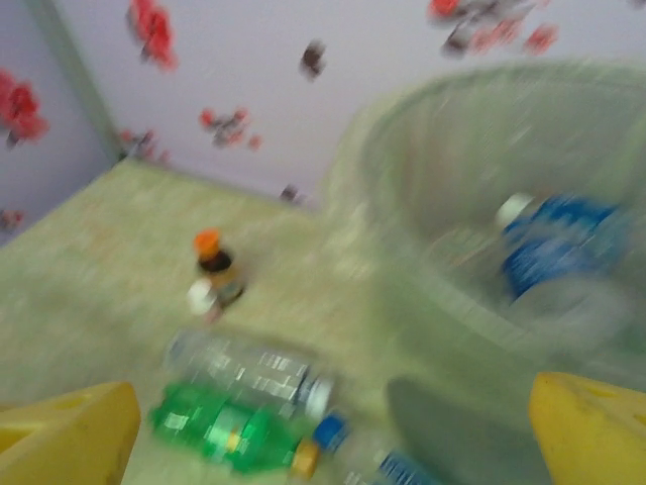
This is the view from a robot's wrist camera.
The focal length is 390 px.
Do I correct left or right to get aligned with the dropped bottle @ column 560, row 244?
right
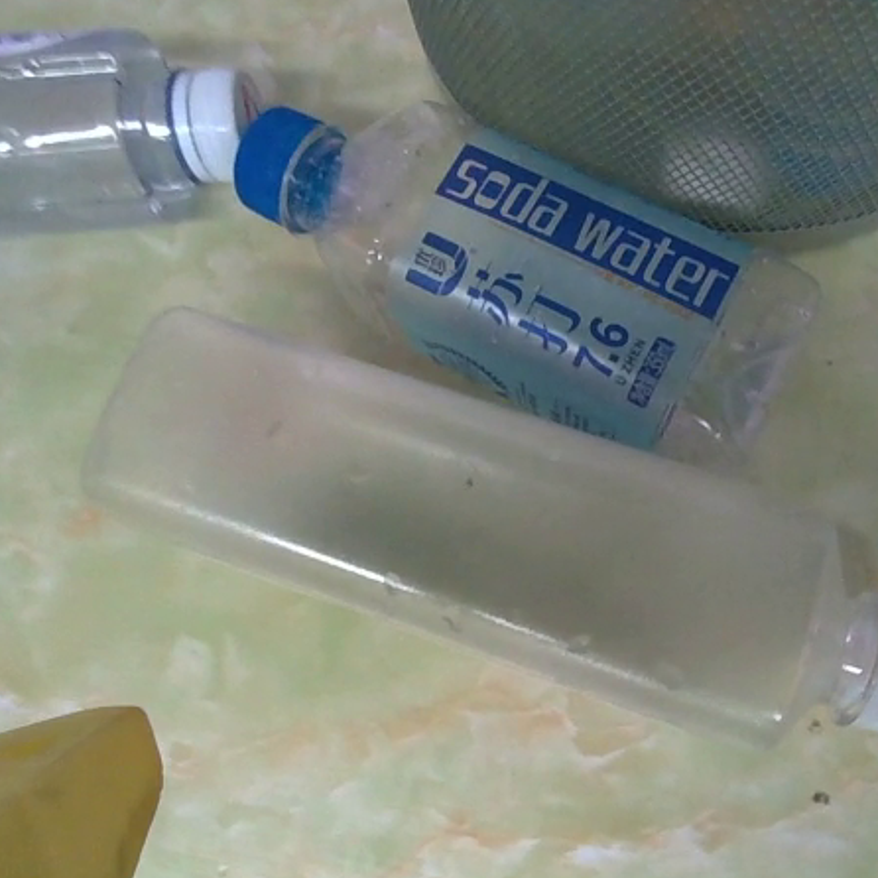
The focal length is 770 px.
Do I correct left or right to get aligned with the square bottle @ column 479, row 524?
left
